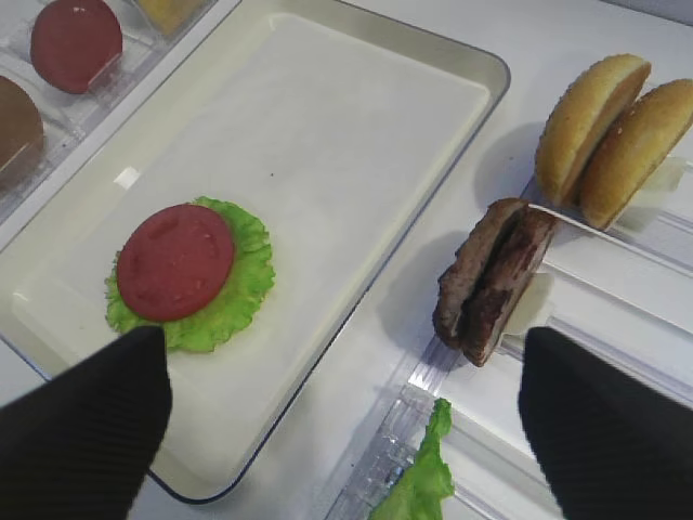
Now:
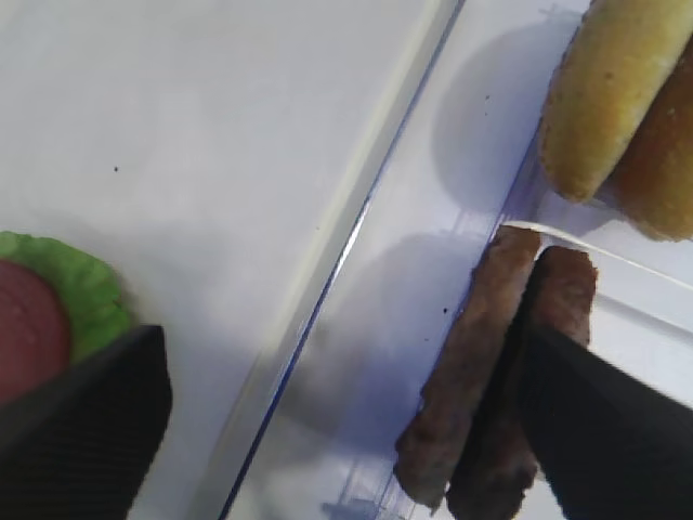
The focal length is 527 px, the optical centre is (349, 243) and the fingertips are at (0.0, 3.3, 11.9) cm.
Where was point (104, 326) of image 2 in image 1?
[256, 254]
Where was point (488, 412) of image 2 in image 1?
[490, 262]
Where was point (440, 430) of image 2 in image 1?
[463, 267]
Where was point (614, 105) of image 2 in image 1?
[569, 132]
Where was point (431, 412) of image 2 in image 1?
[459, 260]
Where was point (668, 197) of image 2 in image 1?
[599, 187]
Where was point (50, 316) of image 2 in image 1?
[227, 243]
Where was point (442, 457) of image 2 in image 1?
[463, 281]
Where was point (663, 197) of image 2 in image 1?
[597, 188]
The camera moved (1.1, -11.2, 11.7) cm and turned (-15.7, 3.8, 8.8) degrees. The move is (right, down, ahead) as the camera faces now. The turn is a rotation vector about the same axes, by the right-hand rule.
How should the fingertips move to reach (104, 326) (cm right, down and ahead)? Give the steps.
Same point in image 1: (256, 254)
Lens distortion: small
Without the rotation = (256, 254) rotated by (15.7, -3.8, -8.8) degrees = (208, 124)
Shift in y = 124 - 326 = -202 px
Pixels from centre = 124 - 243 = -119 px
Depth = (focal length * move down - pixels from centre * move ahead) / shift = (527 * (-11.2) - (-119) * 11.7) / (-202) = (-5902.4 - (-1392.3)) / (-202) = -4510.1 / (-202) = 22.3 cm
Right of the camera = (x - centre x) * depth / focal length = (104 - 349) * 22.3 / 527 = -10.4 cm
Down from the camera = (y - centre y) * depth / focal length = (326 - 243) * 22.3 / 527 = 3.5 cm
Offset = (right, down, depth) - fingertips = (-10.4, 3.5, 22.3) - (0.0, 3.3, 11.9) = (-10.4, 0.2, 10.4) cm
Between the fingers? no
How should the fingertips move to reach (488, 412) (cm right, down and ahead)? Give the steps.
Same point in image 1: (490, 262)
Lens distortion: small
Without the rotation = (490, 262) rotated by (15.7, -3.8, -8.8) degrees = (447, 97)
Shift in y = 97 - 412 = -315 px
Pixels from centre = 97 - 243 = -146 px
Depth = (focal length * move down - pixels from centre * move ahead) / shift = (527 * (-11.2) - (-146) * 11.7) / (-315) = (-5902.4 - (-1708.2)) / (-315) = -4194.2 / (-315) = 13.3 cm
Right of the camera = (x - centre x) * depth / focal length = (488 - 349) * 13.3 / 527 = 3.5 cm
Down from the camera = (y - centre y) * depth / focal length = (412 - 243) * 13.3 / 527 = 4.3 cm
Offset = (right, down, depth) - fingertips = (3.5, 4.3, 13.3) - (0.0, 3.3, 11.9) = (3.5, 1.0, 1.4) cm
Between the fingers? maybe
